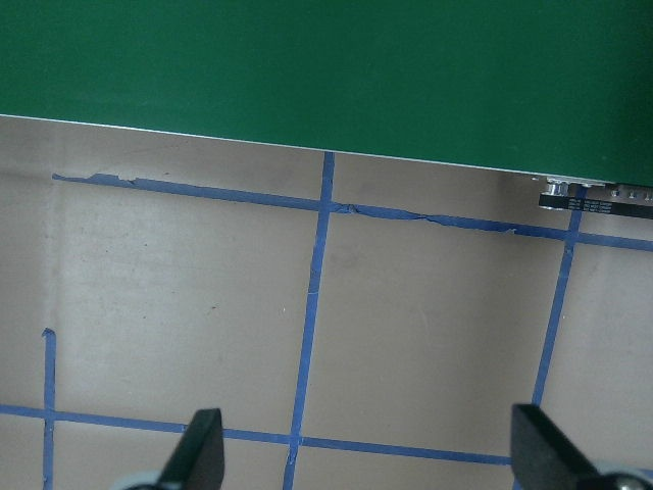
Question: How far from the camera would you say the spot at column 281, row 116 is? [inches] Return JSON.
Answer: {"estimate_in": 14.0}

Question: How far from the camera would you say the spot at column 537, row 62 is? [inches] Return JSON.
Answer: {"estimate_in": 14.0}

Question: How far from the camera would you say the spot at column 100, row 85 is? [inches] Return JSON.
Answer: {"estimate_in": 13.8}

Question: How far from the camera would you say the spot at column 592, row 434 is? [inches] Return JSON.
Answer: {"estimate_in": 19.2}

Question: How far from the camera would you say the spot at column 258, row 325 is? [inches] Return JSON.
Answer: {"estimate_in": 18.1}

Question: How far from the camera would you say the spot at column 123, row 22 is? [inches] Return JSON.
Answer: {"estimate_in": 13.6}

